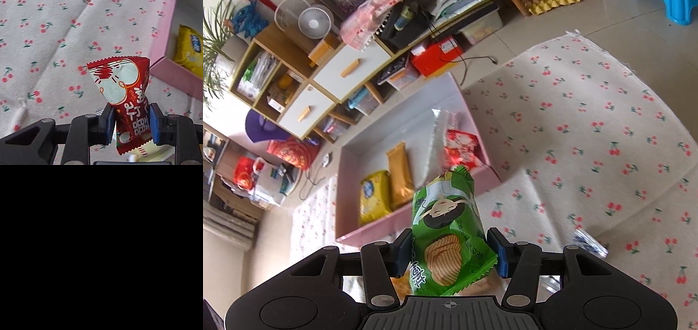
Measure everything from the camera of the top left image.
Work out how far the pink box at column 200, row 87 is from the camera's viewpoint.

roughly 23.7cm

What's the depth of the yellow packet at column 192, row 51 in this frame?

roughly 26.2cm

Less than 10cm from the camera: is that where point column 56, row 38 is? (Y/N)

N

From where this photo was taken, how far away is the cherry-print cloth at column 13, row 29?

roughly 22.5cm

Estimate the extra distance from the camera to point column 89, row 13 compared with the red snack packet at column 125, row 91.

roughly 13.2cm

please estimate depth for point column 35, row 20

roughly 23.9cm

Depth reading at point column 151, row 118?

roughly 12.6cm

